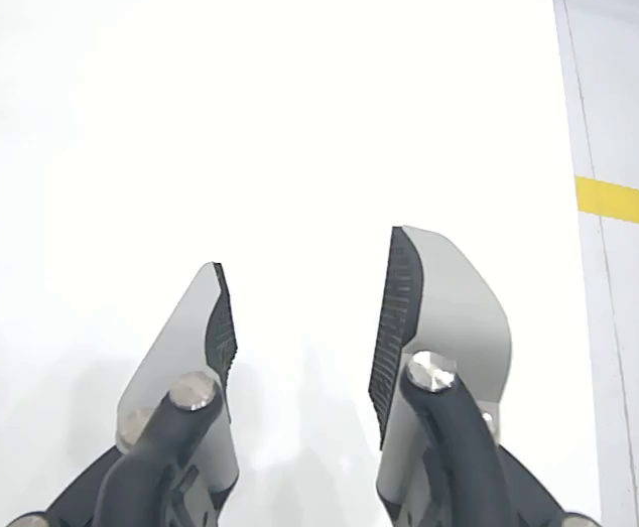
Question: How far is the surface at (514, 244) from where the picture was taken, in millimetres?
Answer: 241

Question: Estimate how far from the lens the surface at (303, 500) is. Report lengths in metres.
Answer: 0.181

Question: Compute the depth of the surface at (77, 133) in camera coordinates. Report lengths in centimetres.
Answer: 23.5

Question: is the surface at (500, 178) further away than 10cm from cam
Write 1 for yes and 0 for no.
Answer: 1

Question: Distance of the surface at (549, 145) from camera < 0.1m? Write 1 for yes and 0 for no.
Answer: 0

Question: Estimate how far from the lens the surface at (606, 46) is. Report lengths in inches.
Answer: 52.7

